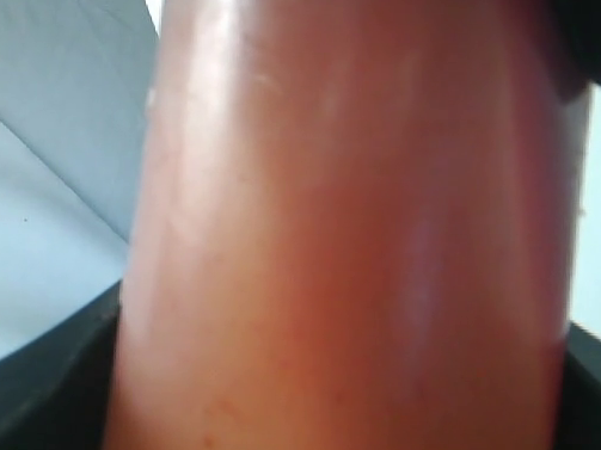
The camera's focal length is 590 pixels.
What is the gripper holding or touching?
Seemingly a large reddish, shiny object

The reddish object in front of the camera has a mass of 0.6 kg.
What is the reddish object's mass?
The reddish object's mass is 0.6 kg.

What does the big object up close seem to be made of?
It looks like smooth, shiny plastic or a similar glossy material, but the blur makes it hard to be sure.

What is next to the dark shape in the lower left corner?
The large reddish object, to its right

Which is the more distant of the spot at pixel (598, 183) and the spot at pixel (325, 182)? Reply in plain English.
Of the pair the spot at pixel (598, 183) and the spot at pixel (325, 182), the one farther out is the spot at pixel (598, 183).

Give me the range from the camera to the spot at (350, 239). [cm] Reply in plain English.
Along the camera's viewing axis, the spot at (350, 239) is 6.7 cm out.

